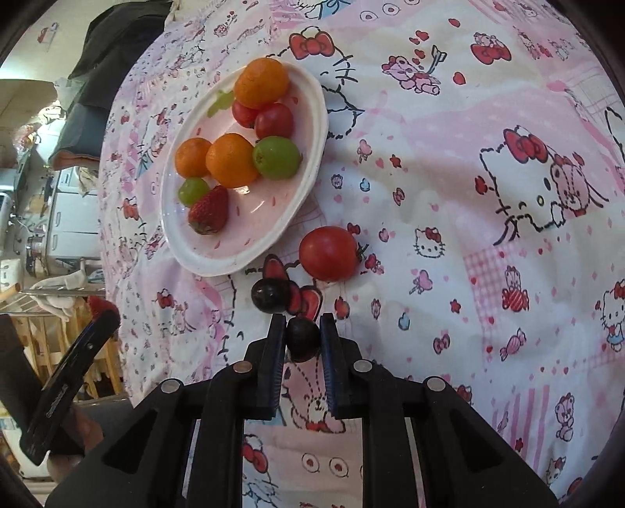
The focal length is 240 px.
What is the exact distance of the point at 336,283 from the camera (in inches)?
5.51

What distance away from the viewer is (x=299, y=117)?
15.6 centimetres

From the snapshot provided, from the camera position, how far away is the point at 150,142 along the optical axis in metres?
0.266

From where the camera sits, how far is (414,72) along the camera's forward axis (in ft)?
0.356

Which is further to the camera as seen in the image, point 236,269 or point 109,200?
point 109,200

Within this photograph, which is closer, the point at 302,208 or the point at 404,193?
the point at 404,193

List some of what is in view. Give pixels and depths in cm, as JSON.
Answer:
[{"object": "dark grape", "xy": [303, 338], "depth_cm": 10.7}]

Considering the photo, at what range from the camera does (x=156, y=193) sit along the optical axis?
0.880 ft

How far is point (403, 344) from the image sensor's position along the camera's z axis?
109mm

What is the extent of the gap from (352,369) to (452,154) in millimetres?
104

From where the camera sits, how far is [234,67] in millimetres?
191

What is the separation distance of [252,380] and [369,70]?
0.191 metres

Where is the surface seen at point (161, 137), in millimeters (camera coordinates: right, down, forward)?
(-190, -164, 251)

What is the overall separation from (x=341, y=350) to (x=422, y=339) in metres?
0.048

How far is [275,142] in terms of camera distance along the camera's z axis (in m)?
0.147

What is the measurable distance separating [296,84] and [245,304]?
0.583 feet

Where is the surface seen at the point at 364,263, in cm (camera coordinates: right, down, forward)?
(3.5, 0.2, 13.4)

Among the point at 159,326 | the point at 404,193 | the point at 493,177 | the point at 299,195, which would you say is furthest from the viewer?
the point at 159,326
